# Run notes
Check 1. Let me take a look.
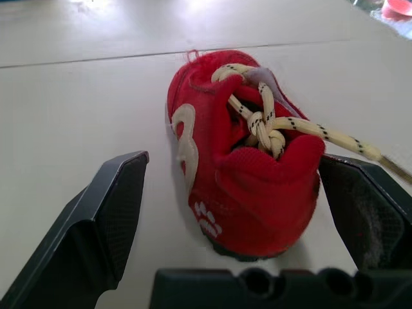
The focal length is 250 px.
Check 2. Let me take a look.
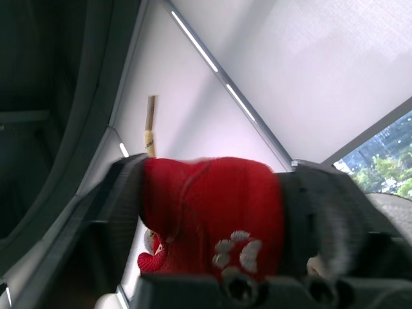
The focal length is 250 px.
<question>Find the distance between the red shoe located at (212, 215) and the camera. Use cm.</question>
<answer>8.6 cm</answer>
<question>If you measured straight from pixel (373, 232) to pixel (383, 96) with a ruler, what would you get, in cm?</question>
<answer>88.8 cm</answer>
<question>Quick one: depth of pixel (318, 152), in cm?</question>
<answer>92.0 cm</answer>
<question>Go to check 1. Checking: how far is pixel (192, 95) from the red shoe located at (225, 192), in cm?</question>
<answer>5.6 cm</answer>
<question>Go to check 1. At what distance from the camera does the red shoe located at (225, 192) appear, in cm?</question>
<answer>8.3 cm</answer>
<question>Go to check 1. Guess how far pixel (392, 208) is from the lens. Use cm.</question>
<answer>6.2 cm</answer>
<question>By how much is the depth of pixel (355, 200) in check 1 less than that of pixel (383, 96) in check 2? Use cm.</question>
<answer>69.1 cm</answer>
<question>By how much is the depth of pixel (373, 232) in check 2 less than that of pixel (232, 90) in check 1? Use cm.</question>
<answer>4.1 cm</answer>
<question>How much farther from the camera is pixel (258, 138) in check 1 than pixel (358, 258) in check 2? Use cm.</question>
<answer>2.8 cm</answer>
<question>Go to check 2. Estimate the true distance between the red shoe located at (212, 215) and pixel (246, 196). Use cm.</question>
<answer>1.3 cm</answer>
